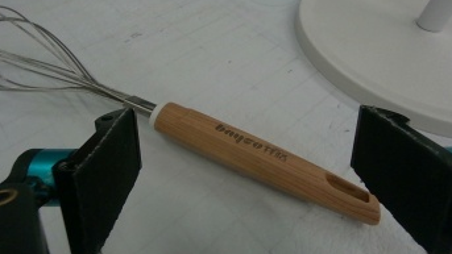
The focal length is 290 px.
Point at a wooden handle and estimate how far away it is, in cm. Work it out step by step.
Location: (252, 155)
Endpoints: (155, 111), (378, 216)
Apparent size = sqrt((378 - 155)^2 + (216 - 111)^2) = 246 px
Physical size ≈ 11.7 cm
Depth = focal length * physical size / apparent size = 290 * 11.7 / 246 = 13.8 cm
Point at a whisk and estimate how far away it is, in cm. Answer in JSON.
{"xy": [231, 146], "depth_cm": 14.1}
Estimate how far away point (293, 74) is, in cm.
20.4
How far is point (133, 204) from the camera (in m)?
0.141
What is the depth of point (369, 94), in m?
0.181
